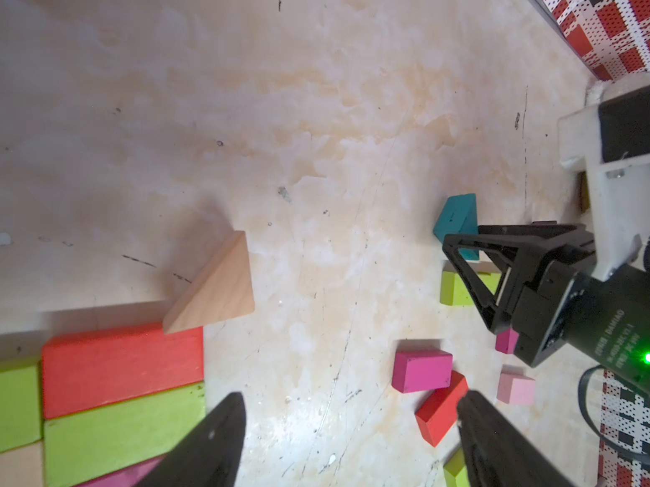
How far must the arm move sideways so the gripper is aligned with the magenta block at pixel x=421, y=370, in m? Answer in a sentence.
The lateral offset of the magenta block at pixel x=421, y=370 from the gripper fingertips is 0.059 metres right.
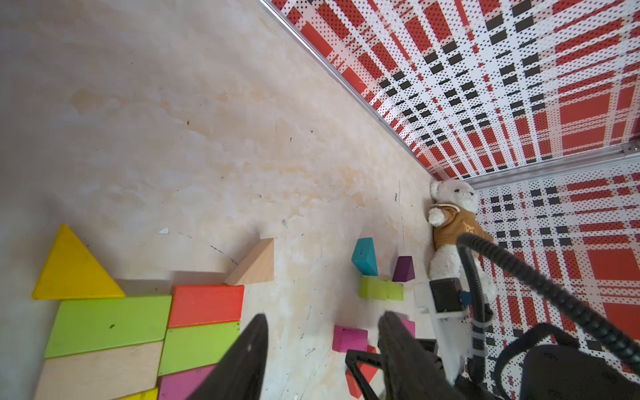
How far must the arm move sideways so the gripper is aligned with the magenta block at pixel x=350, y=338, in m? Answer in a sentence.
The lateral offset of the magenta block at pixel x=350, y=338 from the gripper fingertips is 0.036 metres right.
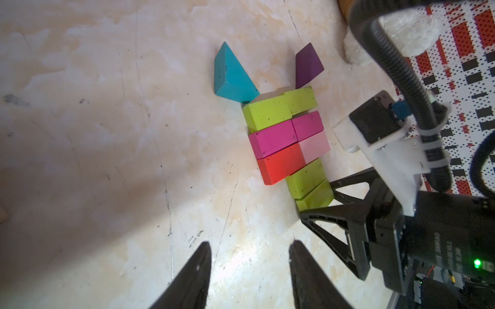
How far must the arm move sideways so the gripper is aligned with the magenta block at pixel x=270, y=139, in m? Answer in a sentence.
The lateral offset of the magenta block at pixel x=270, y=139 from the gripper fingertips is 0.024 metres right.
